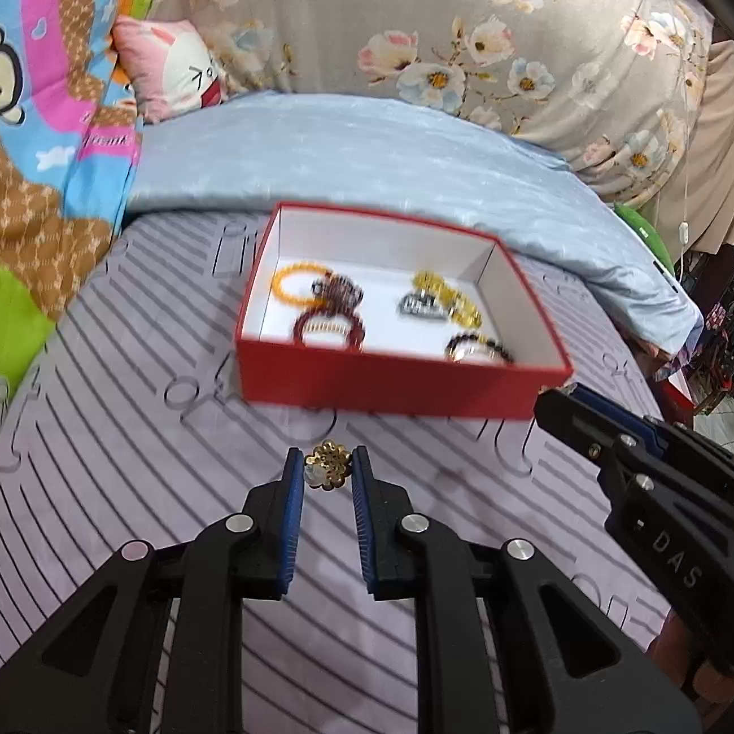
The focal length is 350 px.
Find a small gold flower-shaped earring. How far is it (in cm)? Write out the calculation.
Position in the image: (326, 472)
Opposite edges: (325, 490), (329, 440)
Size in pixels = √((329 − 325)² + (490 − 440)²) = 50 px
True size ≈ 2.0 cm
Distance from the camera = focal length × true size / size in pixels = 350 × 2.0 / 50 = 14.0 cm
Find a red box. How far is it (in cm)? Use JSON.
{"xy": [400, 379], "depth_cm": 20.7}
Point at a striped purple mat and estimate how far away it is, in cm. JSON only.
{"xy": [145, 452], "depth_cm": 20.2}
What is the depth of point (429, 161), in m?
0.559
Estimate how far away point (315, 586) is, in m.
0.167
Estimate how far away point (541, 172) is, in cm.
78.8
